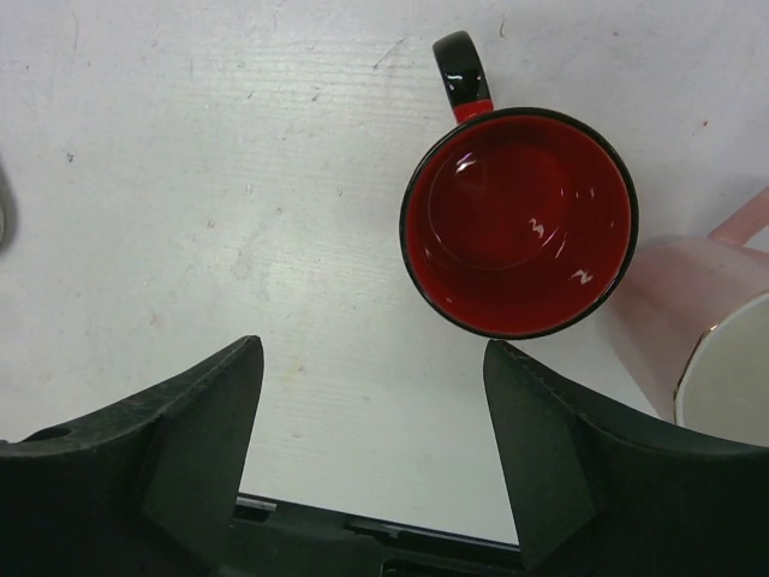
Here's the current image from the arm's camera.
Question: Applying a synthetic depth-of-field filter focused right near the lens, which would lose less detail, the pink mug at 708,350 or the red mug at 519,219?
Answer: the pink mug

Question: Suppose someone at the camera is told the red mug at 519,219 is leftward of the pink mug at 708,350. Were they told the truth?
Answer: yes

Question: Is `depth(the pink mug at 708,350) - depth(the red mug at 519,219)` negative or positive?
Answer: negative

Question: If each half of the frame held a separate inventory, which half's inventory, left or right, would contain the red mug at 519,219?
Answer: right

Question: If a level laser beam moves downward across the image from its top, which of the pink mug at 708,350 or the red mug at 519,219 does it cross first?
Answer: the red mug

